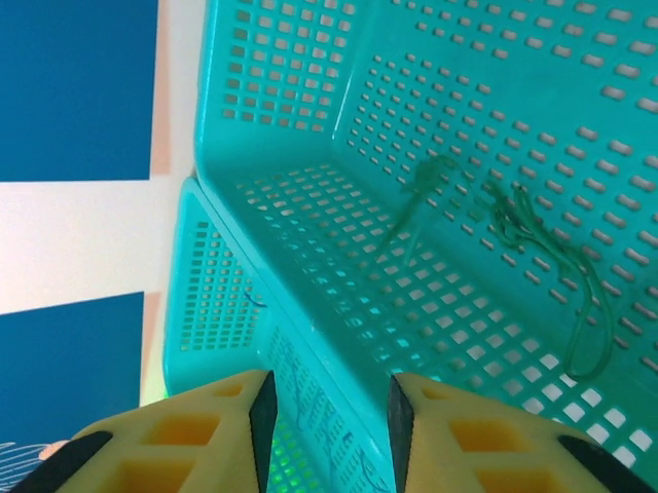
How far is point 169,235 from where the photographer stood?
0.375 m

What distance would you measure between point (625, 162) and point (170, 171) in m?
0.310

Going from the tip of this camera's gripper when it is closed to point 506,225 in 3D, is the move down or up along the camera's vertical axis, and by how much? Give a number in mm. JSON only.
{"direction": "up", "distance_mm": 45}

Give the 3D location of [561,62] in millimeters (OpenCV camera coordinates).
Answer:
(108, -85, 184)

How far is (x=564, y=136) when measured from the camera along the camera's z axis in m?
0.187

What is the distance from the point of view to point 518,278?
21.4 centimetres

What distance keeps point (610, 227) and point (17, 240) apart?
0.384 m

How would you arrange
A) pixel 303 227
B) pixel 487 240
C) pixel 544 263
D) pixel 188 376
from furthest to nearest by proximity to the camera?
pixel 188 376 > pixel 303 227 > pixel 487 240 > pixel 544 263

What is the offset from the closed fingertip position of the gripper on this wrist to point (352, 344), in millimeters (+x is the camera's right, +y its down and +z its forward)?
(10, 11, 91)

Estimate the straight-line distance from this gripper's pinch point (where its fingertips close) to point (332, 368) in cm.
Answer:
8.9

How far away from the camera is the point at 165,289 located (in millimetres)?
409

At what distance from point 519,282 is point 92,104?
0.299 metres

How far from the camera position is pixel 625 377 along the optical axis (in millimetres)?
177

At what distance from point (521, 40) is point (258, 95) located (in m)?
0.168

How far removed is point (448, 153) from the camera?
9.44 inches

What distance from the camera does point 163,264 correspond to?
39.1 centimetres

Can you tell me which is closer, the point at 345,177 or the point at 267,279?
the point at 267,279

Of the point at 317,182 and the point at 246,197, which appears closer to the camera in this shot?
the point at 246,197

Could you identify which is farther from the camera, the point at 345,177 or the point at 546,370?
the point at 345,177

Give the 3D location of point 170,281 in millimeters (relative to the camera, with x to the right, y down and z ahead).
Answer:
(-148, 34, 381)

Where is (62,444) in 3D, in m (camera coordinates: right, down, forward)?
(-0.306, 0.229, 0.463)

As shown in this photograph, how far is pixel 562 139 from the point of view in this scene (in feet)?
0.616

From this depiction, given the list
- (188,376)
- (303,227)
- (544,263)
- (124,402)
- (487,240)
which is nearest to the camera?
(544,263)

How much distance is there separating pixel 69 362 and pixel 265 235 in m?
0.295

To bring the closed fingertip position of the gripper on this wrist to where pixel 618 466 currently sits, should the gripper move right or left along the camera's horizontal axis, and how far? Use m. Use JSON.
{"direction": "right", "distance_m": 0.041}

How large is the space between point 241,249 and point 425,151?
0.426 feet

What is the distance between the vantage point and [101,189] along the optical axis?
1.039ft
